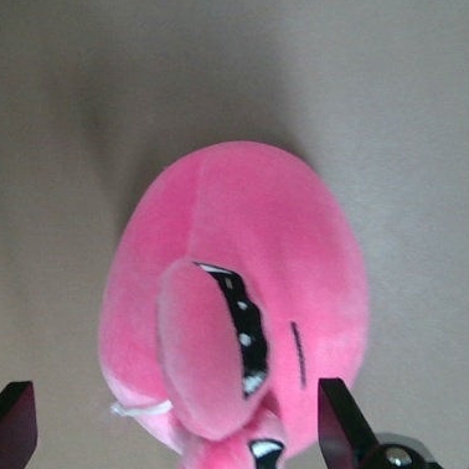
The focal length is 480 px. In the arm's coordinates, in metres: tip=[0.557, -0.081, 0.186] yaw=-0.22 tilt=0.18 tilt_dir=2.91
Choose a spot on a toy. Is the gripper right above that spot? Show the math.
Toy: pixel (237, 298)
Spot straight below the gripper: (177, 387)
Gap right in the image: about 0.017 m
Gap up in the image: about 0.023 m
Image right, in the arm's axes = (cos(yaw), sin(yaw)) = (cos(-0.22), sin(-0.22)) = (0.976, -0.218)
Image up, in the arm's axes = (-sin(yaw), cos(yaw)) = (0.218, 0.976)
Move = gap right * image right + gap up * image up = 0.017 * (0.976, -0.218) + 0.023 * (0.218, 0.976) = (0.022, 0.019) m
Target = tip + move = (0.557, -0.081) + (0.022, 0.019) = (0.579, -0.062) m
Length of the move = sqrt(0.022^2 + 0.019^2) = 0.029 m
Lined up (within 0.02 m)? 0.029 >= 0.02, so no
